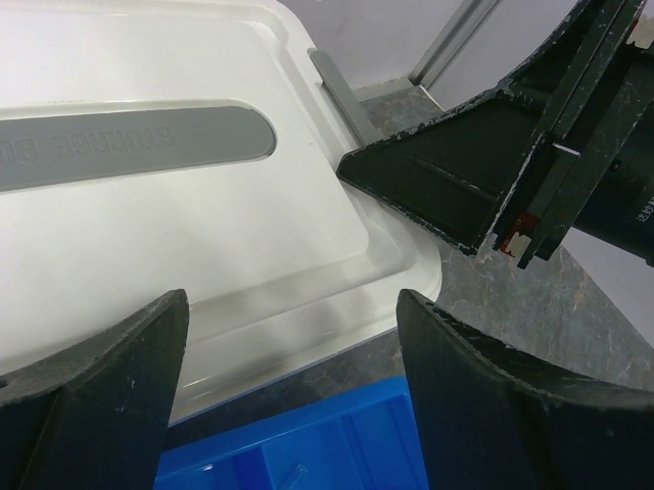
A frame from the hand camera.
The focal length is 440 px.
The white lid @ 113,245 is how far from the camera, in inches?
5.8 in.

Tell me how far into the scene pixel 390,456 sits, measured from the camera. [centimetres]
26.6 cm.

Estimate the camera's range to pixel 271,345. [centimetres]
15.7 cm.

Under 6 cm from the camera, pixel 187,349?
No.

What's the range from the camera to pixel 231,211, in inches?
6.9 in.

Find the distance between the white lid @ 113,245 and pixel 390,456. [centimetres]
20.6 cm.

